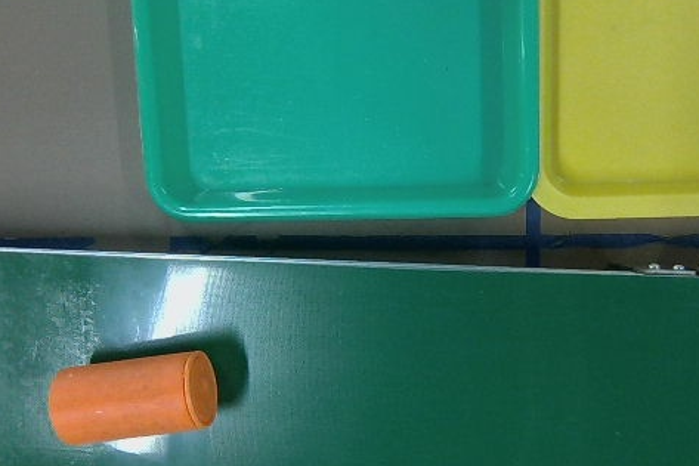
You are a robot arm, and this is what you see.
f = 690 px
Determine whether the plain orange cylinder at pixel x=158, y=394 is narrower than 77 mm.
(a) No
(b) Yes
(b) Yes
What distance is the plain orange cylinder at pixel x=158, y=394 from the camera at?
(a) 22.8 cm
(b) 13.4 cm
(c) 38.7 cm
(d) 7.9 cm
(c) 38.7 cm
